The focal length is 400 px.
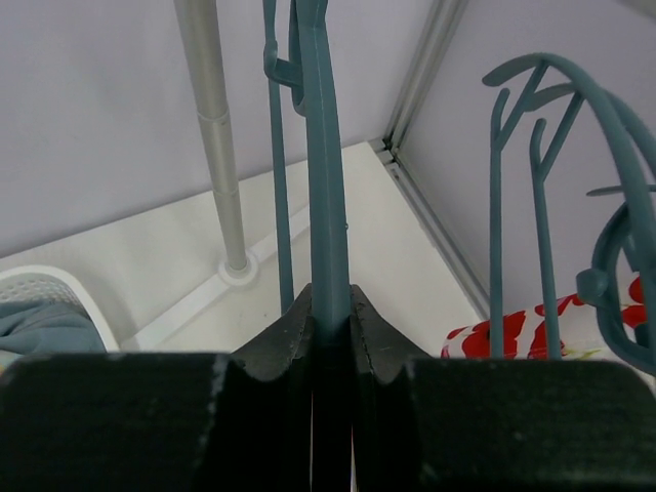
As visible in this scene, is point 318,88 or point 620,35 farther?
point 620,35

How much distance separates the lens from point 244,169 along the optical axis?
678 mm

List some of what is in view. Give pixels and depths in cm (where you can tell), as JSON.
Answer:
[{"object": "teal hanger", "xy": [326, 185]}, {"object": "grey pole", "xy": [210, 134], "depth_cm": 28.9}]

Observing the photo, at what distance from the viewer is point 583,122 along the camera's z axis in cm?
44.5

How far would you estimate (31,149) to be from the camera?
0.464 meters

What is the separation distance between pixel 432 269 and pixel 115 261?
1.620ft

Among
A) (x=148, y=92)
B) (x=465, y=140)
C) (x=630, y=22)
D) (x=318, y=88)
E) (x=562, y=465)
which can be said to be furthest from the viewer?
(x=465, y=140)

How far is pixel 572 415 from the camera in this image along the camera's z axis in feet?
0.117

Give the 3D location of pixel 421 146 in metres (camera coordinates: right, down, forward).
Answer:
(0.172, -0.188, 0.729)

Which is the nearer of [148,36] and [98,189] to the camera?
[148,36]

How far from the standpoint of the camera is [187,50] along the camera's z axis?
0.226 metres

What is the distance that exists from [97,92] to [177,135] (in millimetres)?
118

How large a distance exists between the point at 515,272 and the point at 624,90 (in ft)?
1.018

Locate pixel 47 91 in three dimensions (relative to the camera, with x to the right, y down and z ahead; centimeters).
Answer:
(-28.9, -16.4, 41.8)

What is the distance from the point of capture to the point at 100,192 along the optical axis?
0.571 metres

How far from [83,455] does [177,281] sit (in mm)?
605

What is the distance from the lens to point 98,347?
18.70 inches

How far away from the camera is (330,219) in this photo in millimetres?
116
